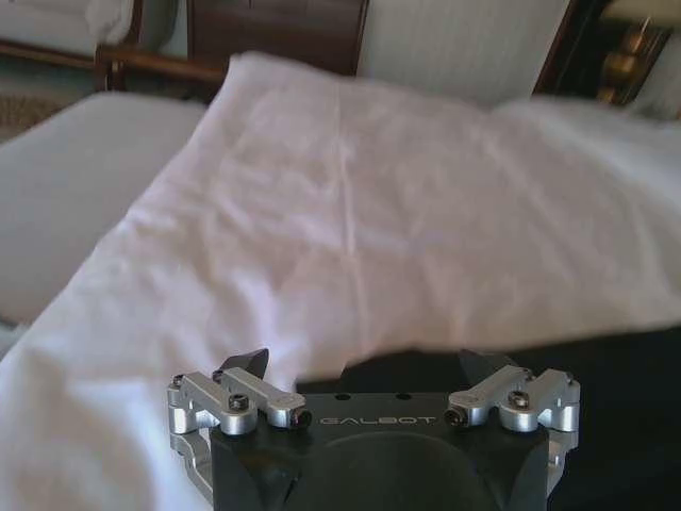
When the spot at (x=368, y=132) and the spot at (x=533, y=137) are compared by camera distance, the farther is the spot at (x=533, y=137).
Looking at the spot at (x=530, y=60) and the spot at (x=97, y=261), the one further back is the spot at (x=530, y=60).
The camera is separated from the spot at (x=495, y=70) by 344 centimetres.
Comparing the spot at (x=43, y=152) with the spot at (x=383, y=336), the object at greater depth is the spot at (x=43, y=152).
